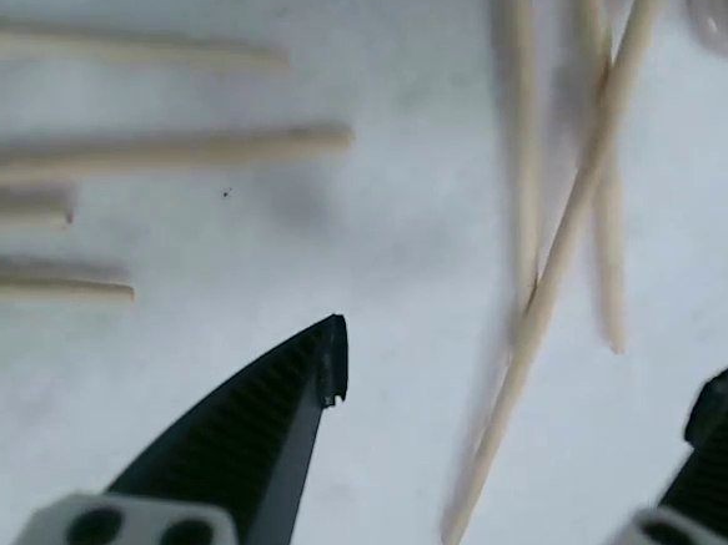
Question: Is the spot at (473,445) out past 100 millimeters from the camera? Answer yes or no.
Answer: yes

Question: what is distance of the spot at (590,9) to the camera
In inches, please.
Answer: 5.3 inches, roughly.

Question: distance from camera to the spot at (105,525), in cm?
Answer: The camera is 7.4 centimeters from the spot at (105,525).

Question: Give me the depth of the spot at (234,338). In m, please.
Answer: 0.152 meters.

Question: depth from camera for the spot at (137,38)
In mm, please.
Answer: It's about 124 millimeters away.

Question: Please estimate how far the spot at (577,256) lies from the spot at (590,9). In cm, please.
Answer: Best guess: 6.4 centimeters.

